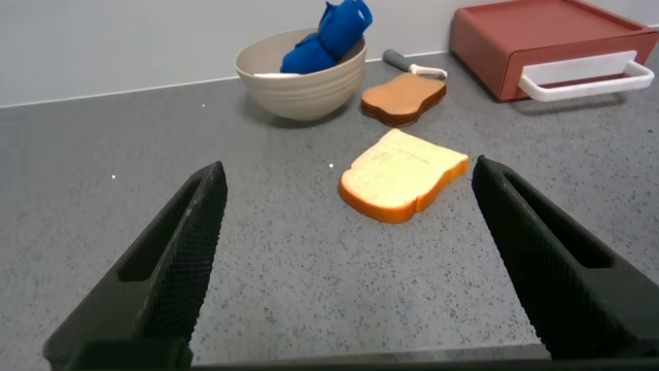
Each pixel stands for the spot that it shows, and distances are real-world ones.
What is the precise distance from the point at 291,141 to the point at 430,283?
0.283m

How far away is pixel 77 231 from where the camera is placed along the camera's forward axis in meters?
0.400

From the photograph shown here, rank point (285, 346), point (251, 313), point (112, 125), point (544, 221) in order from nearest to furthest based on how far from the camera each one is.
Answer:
1. point (544, 221)
2. point (285, 346)
3. point (251, 313)
4. point (112, 125)

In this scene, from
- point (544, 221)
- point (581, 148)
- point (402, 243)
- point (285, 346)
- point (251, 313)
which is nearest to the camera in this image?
point (544, 221)

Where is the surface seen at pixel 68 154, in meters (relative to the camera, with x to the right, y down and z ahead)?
(-0.421, -0.050, 0.545)

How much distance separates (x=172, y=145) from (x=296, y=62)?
236 millimetres

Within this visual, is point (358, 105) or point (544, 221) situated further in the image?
point (358, 105)

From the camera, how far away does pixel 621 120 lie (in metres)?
0.432

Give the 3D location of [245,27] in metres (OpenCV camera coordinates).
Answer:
(-0.148, -0.300, 0.633)

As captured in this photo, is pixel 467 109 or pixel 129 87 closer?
pixel 467 109

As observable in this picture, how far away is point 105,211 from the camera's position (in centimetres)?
42.2

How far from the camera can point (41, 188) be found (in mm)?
479

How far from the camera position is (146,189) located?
0.447 metres

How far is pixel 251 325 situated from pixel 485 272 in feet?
0.695

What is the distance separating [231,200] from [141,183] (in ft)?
0.484

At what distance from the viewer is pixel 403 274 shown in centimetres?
30.5

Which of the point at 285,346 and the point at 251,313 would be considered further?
the point at 251,313

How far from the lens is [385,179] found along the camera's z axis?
1.223 feet

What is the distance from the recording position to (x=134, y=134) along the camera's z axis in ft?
1.856

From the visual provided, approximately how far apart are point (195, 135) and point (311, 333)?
1.264ft

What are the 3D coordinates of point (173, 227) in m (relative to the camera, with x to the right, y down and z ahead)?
(-0.039, 0.011, 0.087)

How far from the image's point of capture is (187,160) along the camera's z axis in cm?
48.4

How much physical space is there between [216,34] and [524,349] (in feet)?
2.211
